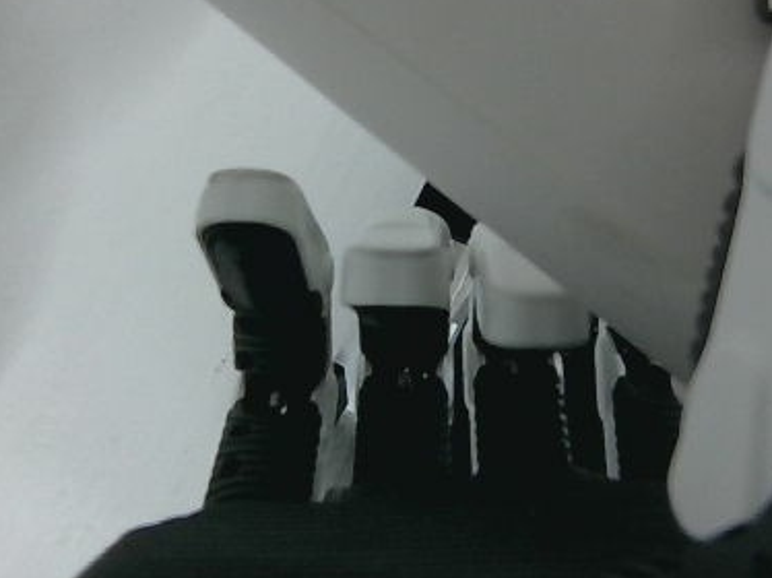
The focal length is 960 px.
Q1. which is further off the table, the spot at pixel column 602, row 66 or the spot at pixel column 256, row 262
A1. the spot at pixel column 602, row 66

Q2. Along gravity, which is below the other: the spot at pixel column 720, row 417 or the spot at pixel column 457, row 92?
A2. the spot at pixel column 457, row 92

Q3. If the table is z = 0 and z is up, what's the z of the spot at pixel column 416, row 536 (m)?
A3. ~0.135 metres

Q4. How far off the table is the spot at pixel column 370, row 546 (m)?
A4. ~0.132 metres

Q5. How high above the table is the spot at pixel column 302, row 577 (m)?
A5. ~0.129 metres

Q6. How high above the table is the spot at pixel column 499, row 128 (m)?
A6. ~0.123 metres

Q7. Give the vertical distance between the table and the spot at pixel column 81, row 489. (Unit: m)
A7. ~0.000 metres

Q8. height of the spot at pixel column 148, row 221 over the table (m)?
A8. ~0.000 metres

